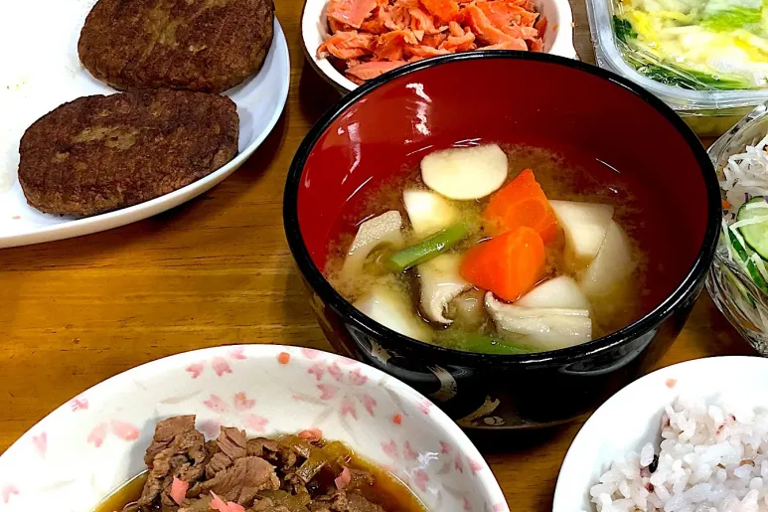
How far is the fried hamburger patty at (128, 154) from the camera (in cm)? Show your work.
Edges: (17, 167), (238, 131)
Real size ~ 8.3 cm
Apparent size = sqrt((238 - 17)**2 + (167 - 131)**2) = 224 px
Focal length ~ 1060 px
Distance from the camera = focal length * real size / apparent size = 1060 * 8.3 / 224 = 39.3 cm
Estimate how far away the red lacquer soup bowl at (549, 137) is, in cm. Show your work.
Edges: (283, 229), (719, 229)
Real size ~ 14.4 cm
Apparent size = 719 - 283 = 436 px
Distance from the camera = focal length * real size / apparent size = 1060 * 14.4 / 436 = 35.0 cm
